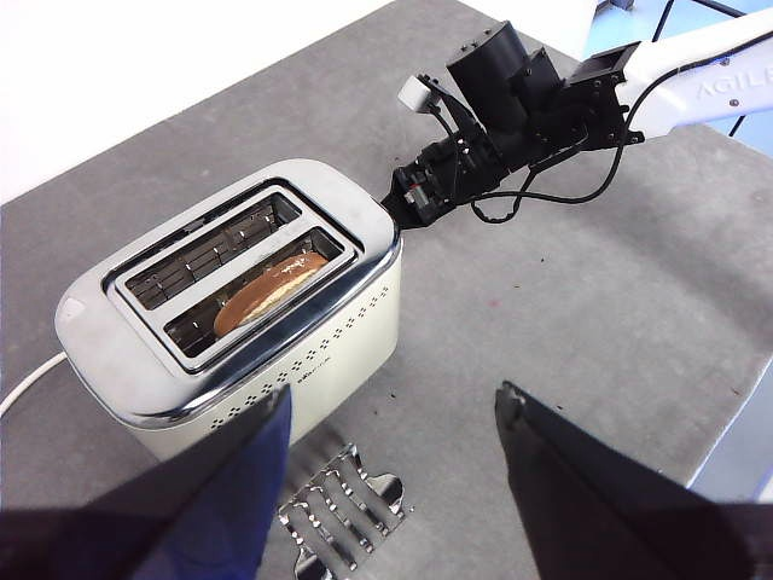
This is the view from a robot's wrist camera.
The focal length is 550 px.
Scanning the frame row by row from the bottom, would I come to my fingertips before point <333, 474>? no
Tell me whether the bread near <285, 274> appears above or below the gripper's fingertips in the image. above
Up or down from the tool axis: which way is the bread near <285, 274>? down
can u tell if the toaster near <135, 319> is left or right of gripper left
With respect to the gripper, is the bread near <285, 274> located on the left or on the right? left
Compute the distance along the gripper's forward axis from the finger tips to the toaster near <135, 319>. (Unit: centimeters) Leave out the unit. 24.1
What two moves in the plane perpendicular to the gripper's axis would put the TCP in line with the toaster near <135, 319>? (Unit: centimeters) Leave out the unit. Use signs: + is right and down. [-18.2, 8.3]
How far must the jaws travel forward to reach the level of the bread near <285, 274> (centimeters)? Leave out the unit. 27.8
